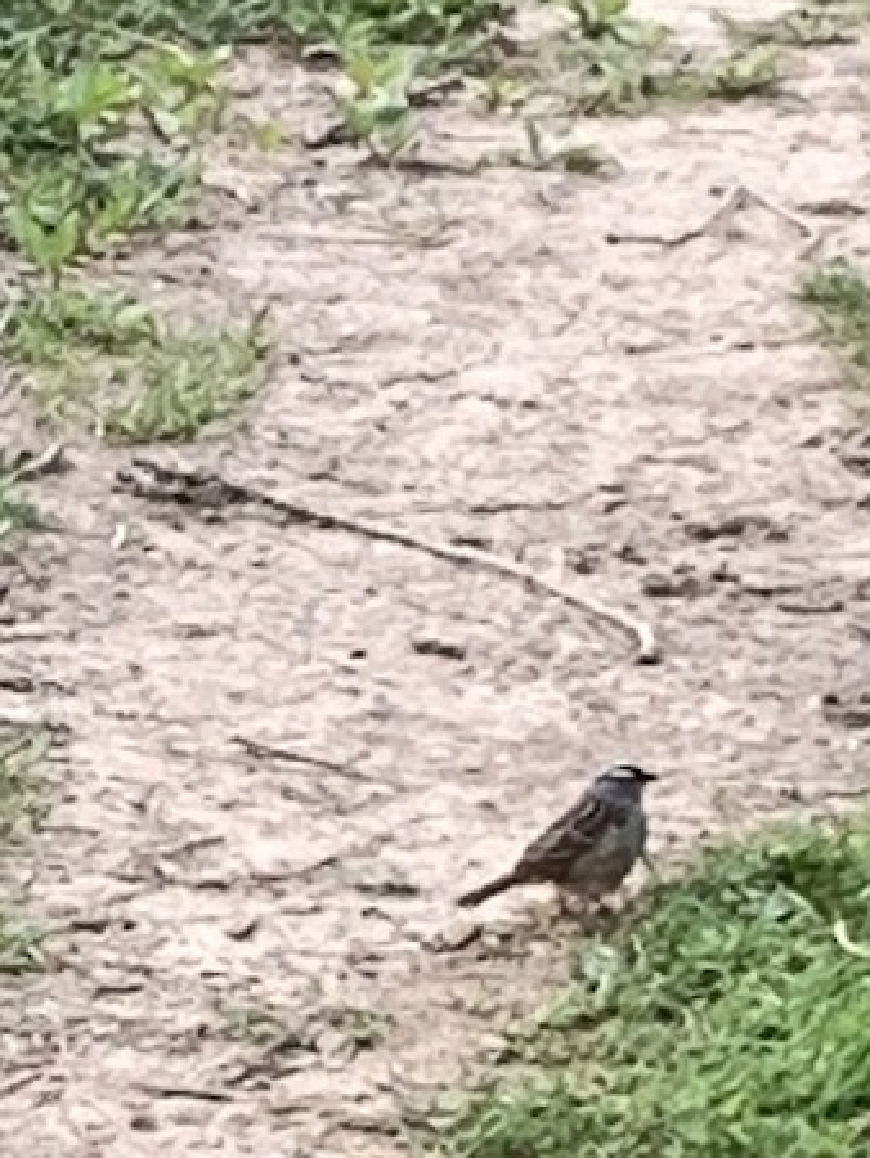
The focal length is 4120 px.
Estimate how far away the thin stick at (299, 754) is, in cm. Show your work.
Edges: (229, 743), (359, 770)
True size ≈ 12.8 cm
Size in pixels = √((359 − 229)² + (770 − 743)²) = 133 px
Distance from the camera = focal length × true size / size in pixels = 4120 × 12.8 / 133 = 396.5 cm
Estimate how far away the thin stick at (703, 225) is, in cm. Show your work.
Edges: (603, 236), (819, 232)
True size ≈ 27.2 cm
Size in pixels = √((819 − 603)² + (236 − 232)²) = 216 px
Distance from the camera = focal length × true size / size in pixels = 4120 × 27.2 / 216 = 518.8 cm
